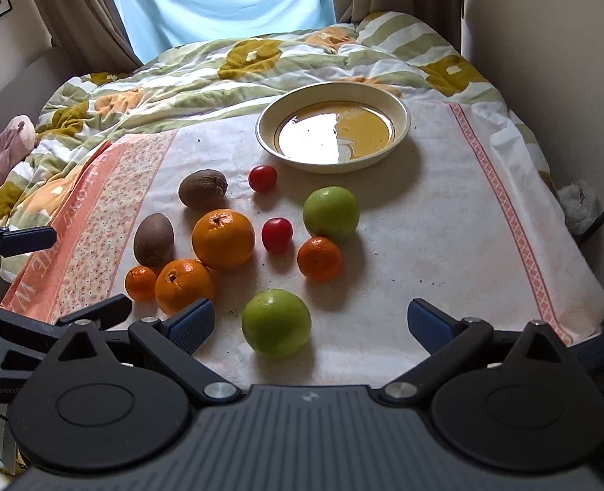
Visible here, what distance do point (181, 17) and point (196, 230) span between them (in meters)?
1.62

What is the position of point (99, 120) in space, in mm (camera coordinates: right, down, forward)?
(-811, -480, 949)

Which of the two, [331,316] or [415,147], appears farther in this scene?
[415,147]

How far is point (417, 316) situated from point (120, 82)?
1602mm

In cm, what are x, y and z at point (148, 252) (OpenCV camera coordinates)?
(-16.4, 0.9, 29.9)

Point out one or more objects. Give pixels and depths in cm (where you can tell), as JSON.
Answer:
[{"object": "blue-covered window", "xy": [222, 8]}, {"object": "floral quilt", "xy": [180, 78], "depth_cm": 100.5}, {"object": "cream plate", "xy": [403, 117], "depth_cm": 35.8}, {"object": "white cloth", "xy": [420, 239], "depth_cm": 28.9}]

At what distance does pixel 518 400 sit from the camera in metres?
0.05

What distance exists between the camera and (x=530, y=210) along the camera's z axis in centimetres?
27.0

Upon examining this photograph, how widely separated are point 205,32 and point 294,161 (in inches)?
60.00

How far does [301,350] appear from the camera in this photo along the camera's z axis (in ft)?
0.81

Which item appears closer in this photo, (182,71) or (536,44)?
(536,44)

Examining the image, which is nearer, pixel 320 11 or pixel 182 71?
pixel 182 71

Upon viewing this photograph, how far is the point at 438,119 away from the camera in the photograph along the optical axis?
391 mm

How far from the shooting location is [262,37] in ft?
3.79

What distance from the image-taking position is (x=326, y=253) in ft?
0.86

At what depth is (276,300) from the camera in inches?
8.85

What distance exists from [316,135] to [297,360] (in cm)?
28.7

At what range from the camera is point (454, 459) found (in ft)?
0.12
